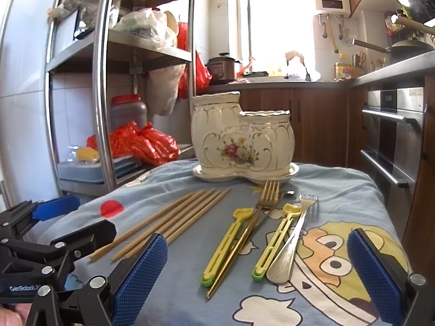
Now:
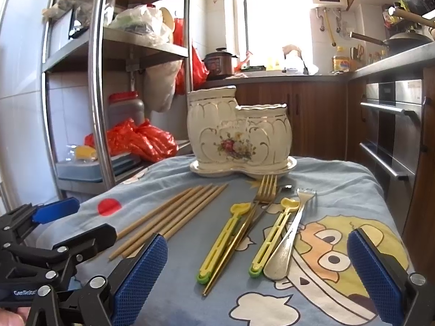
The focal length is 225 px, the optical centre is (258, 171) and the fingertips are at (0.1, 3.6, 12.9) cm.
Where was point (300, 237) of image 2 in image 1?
[302, 242]
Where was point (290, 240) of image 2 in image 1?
[293, 245]
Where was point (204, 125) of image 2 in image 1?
[207, 130]
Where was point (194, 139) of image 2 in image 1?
[197, 144]
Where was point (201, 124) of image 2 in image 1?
[204, 129]
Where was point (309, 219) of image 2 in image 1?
[311, 224]
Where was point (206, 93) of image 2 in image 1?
[210, 98]
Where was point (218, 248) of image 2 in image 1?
[221, 252]
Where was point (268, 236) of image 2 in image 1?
[271, 241]
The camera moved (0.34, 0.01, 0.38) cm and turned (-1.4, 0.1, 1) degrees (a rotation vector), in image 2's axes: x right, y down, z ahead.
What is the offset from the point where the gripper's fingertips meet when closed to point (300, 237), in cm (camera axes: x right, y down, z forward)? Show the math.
In image 1: (302, 242)
Lens distortion: small
Corrected for the turn = (302, 242) rotated by (1.4, -0.1, -1) degrees = (302, 235)
Parallax in x = 302 − 300 = 2 px, too small to triangulate
Estimated depth ≈ 21.3 cm
Right of the camera ≈ 4.2 cm
Down from the camera ≈ 6.5 cm
Offset = (right, down, depth) − fingertips = (4.2, 6.5, 21.3) − (0.1, 3.6, 12.9) = (4.1, 2.9, 8.4) cm
Between the fingers? no
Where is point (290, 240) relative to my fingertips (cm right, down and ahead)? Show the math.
In image 1: (293, 245)
Lens distortion: small
Corrected for the turn = (293, 245) rotated by (1.4, -0.1, -1) degrees = (294, 238)
Parallax in x = 294 − 290 = 4 px, too small to triangulate
Estimated depth ≈ 19.9 cm
Right of the camera ≈ 3.0 cm
Down from the camera ≈ 6.4 cm
Offset = (right, down, depth) − fingertips = (3.0, 6.4, 19.9) − (0.1, 3.6, 12.9) = (2.9, 2.8, 7.0) cm
Between the fingers? no
